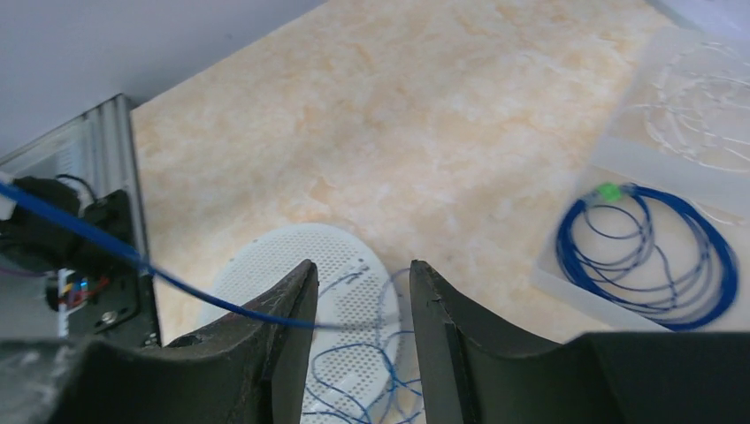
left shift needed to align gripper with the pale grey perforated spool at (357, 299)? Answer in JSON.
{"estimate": true}
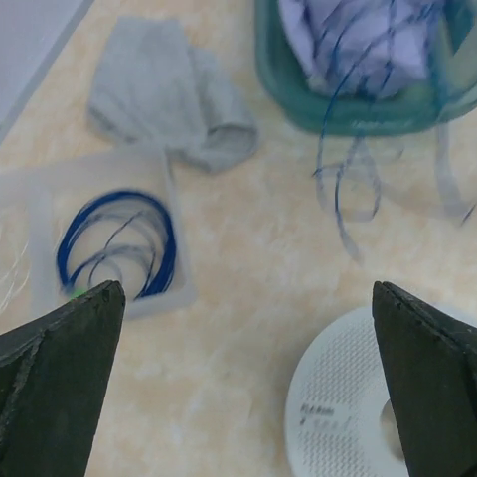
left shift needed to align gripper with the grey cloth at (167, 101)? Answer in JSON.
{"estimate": true}
